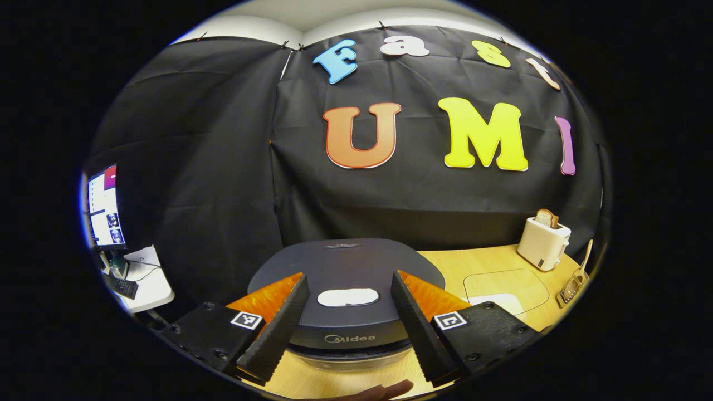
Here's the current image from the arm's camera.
- How far off is point x=471, y=250 from whoever took this picture?
- Maybe 52.8 centimeters.
- Range to point x=319, y=234?
- The camera is 72.4 centimeters from point x=319, y=234.
- Measure the straight-line distance from point x=456, y=187 to point x=417, y=137.
- Around 22.8 centimeters, point to point.
- Given point x=456, y=187 and point x=256, y=185, return the one farther from the camera.
- I think point x=256, y=185.
- Distance, point x=471, y=250 to point x=319, y=234?
- Just about 61.3 centimeters.
